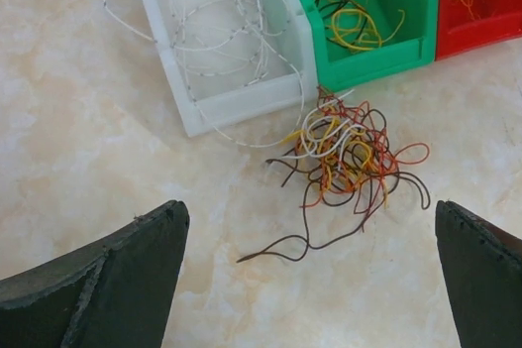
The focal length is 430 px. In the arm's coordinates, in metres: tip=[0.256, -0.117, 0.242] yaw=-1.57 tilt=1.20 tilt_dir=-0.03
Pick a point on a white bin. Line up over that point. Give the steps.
White bin: pixel (231, 102)
Spot straight below the gripper: (291, 266)
Error right in the picture ≈ -0.053 m
Error up in the picture ≈ 0.129 m
Picture right, in the arm's axes = (cos(yaw), sin(yaw)) = (cos(-1.57), sin(-1.57)) = (0.001, -1.000)
Picture up, in the arm's axes = (-sin(yaw), cos(yaw)) = (1.000, 0.001)
Move = error right × picture right + error up × picture up = -0.053 × (0.001, -1.000) + 0.129 × (1.000, 0.001) = (0.129, 0.053) m
New position = tip + move = (0.256, -0.117) + (0.129, 0.053) = (0.385, -0.064) m
Length of the move = √(0.129² + 0.053²) = 0.139 m
Lined up already (within 0.02 m)? 0.139 ≥ 0.02, so no
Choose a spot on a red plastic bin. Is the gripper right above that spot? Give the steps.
Red plastic bin: pixel (499, 21)
Spot straight below the gripper: (291, 266)
Error right in the picture ≈ 0.200 m
Error up in the picture ≈ 0.231 m
Picture right, in the arm's axes = (cos(yaw), sin(yaw)) = (cos(-1.57), sin(-1.57)) = (0.001, -1.000)
Picture up, in the arm's axes = (-sin(yaw), cos(yaw)) = (1.000, 0.001)
Move = error right × picture right + error up × picture up = 0.200 × (0.001, -1.000) + 0.231 × (1.000, 0.001) = (0.231, -0.200) m
New position = tip + move = (0.256, -0.117) + (0.231, -0.200) = (0.487, -0.317) m
Length of the move = √(0.231² + (-0.200)²) = 0.306 m
Lined up (within 0.02 m)? 0.306 ≥ 0.02, so no
